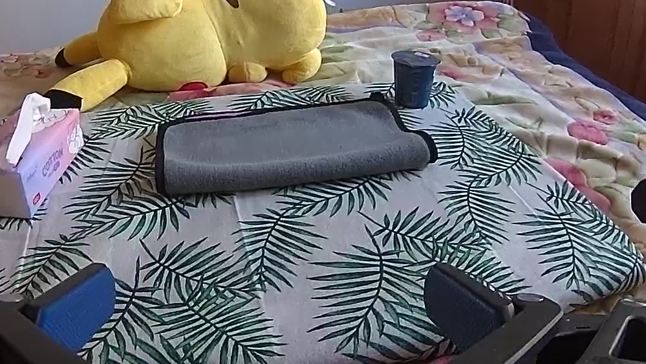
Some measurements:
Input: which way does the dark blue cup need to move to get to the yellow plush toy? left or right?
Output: left
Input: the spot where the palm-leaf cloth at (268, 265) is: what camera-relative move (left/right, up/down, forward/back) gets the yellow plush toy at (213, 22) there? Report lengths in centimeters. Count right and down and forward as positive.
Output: (+9.3, +30.1, -37.4)
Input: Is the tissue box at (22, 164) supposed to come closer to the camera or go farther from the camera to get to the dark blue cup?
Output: farther
